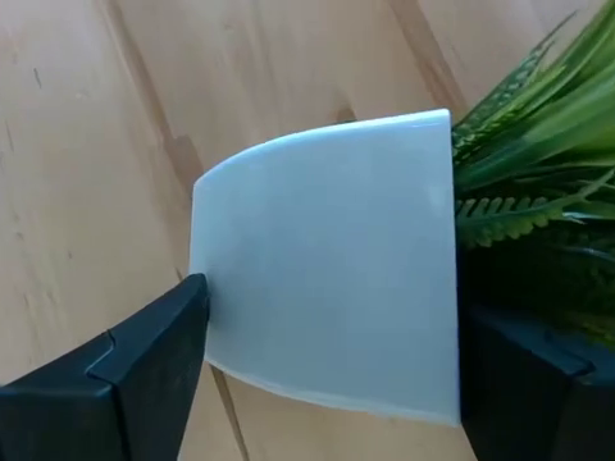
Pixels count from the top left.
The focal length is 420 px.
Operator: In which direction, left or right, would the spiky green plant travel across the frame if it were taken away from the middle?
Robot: right
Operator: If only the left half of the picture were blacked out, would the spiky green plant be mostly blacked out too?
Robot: no
